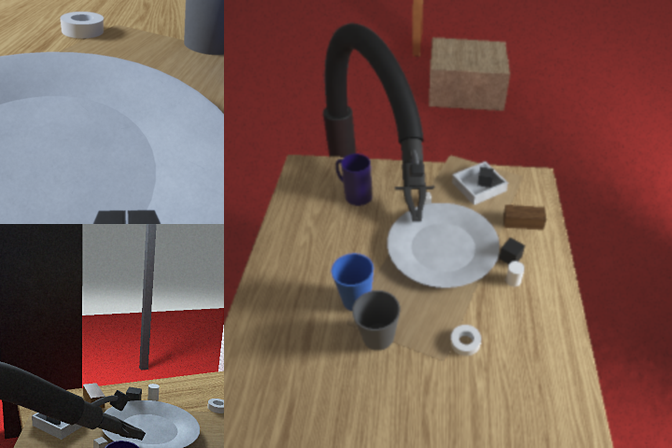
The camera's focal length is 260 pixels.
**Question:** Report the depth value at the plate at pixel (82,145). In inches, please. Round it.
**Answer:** 7

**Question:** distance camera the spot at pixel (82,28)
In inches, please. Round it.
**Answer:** 14

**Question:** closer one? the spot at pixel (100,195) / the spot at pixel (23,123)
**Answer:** spot at pixel (100,195)

